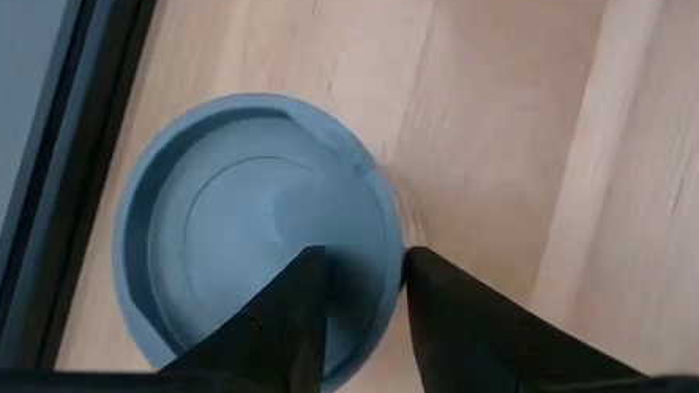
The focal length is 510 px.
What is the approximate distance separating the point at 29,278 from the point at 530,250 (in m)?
0.15

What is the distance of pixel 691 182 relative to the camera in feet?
0.42

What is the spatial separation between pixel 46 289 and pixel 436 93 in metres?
0.14

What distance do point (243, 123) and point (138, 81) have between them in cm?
7.1

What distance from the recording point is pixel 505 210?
0.446ft

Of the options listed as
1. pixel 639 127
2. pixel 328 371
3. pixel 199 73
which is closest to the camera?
pixel 328 371

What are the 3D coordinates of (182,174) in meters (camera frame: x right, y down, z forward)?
(-0.038, -0.005, 0.113)

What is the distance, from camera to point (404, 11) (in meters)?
0.14

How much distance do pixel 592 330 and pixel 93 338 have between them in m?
0.14

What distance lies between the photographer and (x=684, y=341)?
0.418ft

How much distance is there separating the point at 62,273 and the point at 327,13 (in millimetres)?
119

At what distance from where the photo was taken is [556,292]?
0.13m

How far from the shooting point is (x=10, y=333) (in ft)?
0.52

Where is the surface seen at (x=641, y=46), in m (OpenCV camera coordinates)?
(0.073, -0.038, 0.131)

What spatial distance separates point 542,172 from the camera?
135 mm

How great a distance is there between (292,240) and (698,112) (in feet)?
0.34

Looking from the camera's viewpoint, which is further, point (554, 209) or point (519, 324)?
point (554, 209)

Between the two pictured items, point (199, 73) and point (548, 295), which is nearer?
point (548, 295)

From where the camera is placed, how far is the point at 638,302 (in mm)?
130

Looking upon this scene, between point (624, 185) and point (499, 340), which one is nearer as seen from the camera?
point (499, 340)

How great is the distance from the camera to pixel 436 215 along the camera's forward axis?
5.50 inches

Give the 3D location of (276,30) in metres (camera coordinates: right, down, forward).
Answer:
(-0.022, -0.050, 0.150)

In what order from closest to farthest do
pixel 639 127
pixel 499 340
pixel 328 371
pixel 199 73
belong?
pixel 499 340
pixel 328 371
pixel 639 127
pixel 199 73
